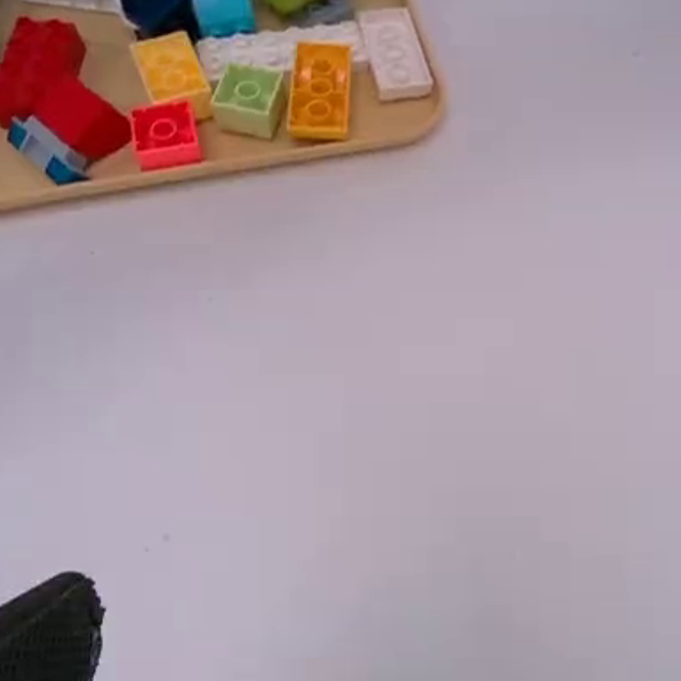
Input: Looking at the picture, what's the actual width of the orange-yellow block seen at column 324, row 64 (mm)? Answer in a sentence.
Output: The span of the orange-yellow block seen at column 324, row 64 from edge to edge is 31 millimetres.
Input: the depth at the yellow block seen at column 167, row 59 (mm)? Answer in a sentence.
Output: From the look of it, the yellow block seen at column 167, row 59 is 381 millimetres from the camera.
